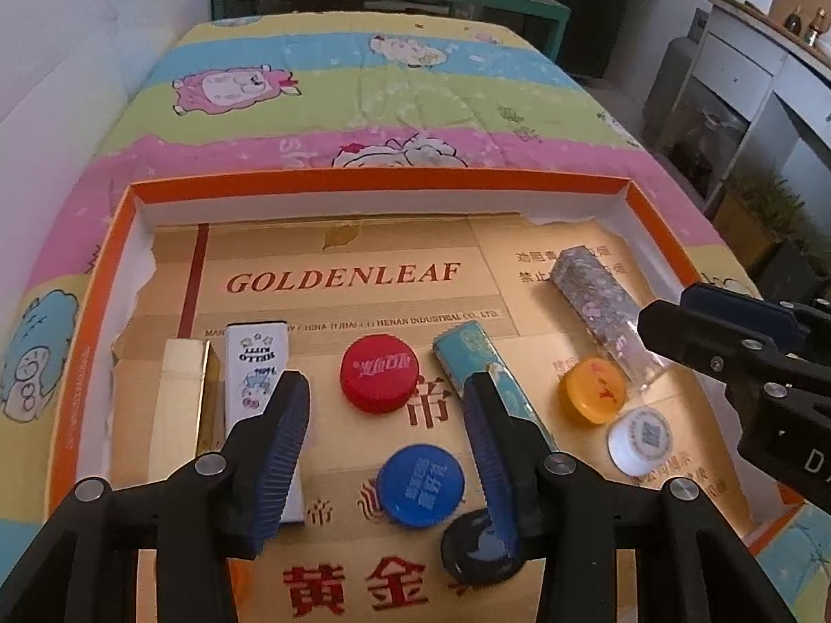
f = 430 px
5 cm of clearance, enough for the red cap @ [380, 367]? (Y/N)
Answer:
Y
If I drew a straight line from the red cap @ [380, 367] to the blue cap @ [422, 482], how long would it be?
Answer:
Approx. 4.6 cm
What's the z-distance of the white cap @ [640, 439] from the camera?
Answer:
Approx. 14.5 cm
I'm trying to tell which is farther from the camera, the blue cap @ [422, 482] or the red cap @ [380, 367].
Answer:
The red cap
